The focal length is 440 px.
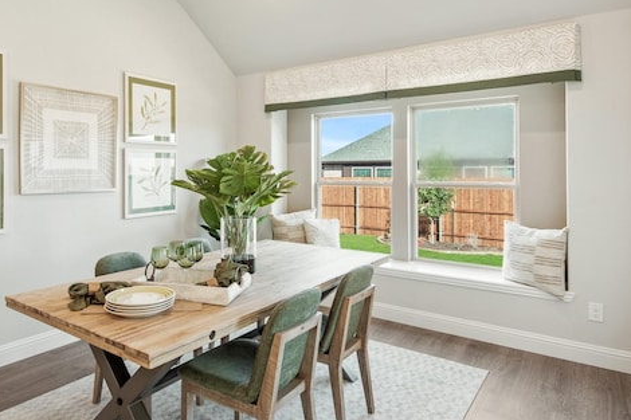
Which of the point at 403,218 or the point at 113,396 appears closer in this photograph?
the point at 113,396

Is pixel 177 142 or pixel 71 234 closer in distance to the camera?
pixel 71 234

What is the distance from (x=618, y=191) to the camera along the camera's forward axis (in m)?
3.07

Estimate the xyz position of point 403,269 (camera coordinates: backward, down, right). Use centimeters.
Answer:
(-396, 51, 75)

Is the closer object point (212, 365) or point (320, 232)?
point (212, 365)

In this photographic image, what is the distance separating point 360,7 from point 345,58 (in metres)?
0.59

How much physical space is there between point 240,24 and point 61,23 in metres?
1.60

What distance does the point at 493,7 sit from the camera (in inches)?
129

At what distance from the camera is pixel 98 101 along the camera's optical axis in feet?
11.0

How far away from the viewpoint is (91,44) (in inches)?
130

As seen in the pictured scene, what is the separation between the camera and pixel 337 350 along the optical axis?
2.18 meters

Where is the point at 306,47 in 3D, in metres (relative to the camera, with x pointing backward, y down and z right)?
(-4.16, -1.54, -0.09)

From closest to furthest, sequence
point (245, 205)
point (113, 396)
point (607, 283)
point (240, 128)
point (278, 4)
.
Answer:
point (113, 396)
point (245, 205)
point (607, 283)
point (278, 4)
point (240, 128)

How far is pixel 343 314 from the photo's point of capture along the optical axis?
7.09 feet

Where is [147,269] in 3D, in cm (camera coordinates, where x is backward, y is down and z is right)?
(-209, 28, -81)

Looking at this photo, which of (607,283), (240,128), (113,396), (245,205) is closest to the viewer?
(113,396)

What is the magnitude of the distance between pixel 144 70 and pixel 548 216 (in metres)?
3.52

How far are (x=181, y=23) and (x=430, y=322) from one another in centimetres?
352

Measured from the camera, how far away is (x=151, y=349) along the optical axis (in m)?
1.36

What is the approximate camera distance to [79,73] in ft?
10.6

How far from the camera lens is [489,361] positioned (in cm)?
323

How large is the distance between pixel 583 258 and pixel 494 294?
64 centimetres

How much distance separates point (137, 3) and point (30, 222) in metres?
2.05
